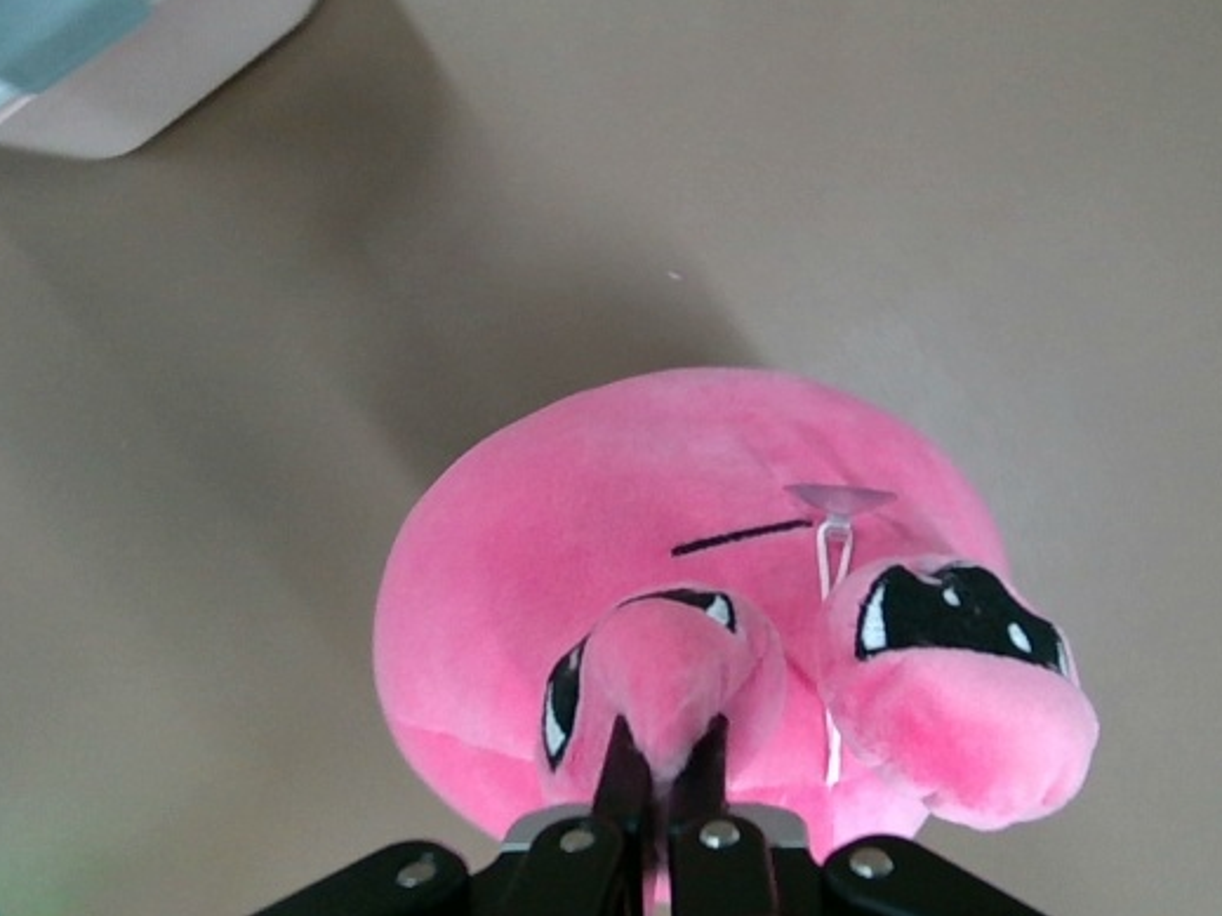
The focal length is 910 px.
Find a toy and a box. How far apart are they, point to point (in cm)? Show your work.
Toy: at (679, 547), depth ≈ 28.2 cm
Box: at (140, 5), depth ≈ 36.7 cm
Difference in the image plane ≈ 30.7 cm
Depth difference = 36.7 - 28.2 = 8.5 cm
Straight-line distance = √(difference in the image plane² + depth difference²) = √(30.7² + 8.5²) = 31.9 cm
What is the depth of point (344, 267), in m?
0.507
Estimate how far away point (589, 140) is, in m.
0.498
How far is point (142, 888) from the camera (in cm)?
55.1
